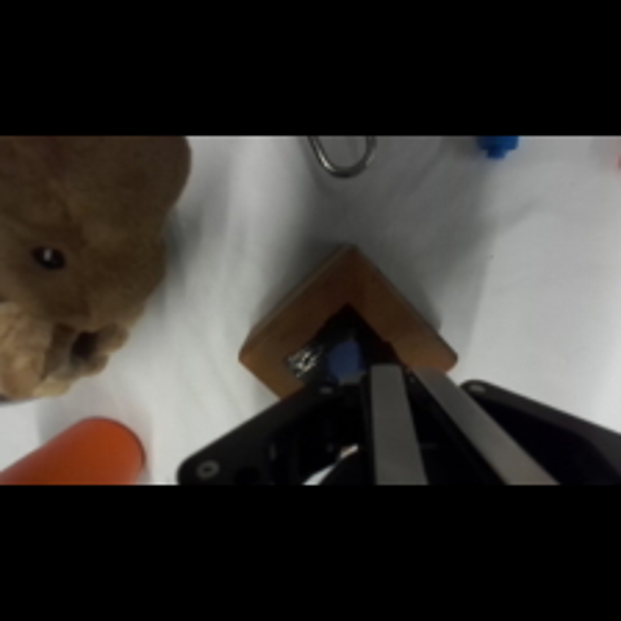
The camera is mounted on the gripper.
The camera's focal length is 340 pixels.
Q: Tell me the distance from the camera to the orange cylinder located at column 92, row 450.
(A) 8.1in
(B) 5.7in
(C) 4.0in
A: A
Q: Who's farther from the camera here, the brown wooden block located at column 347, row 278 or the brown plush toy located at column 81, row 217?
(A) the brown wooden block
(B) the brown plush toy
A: A
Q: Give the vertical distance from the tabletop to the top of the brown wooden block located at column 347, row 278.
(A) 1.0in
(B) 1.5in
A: B
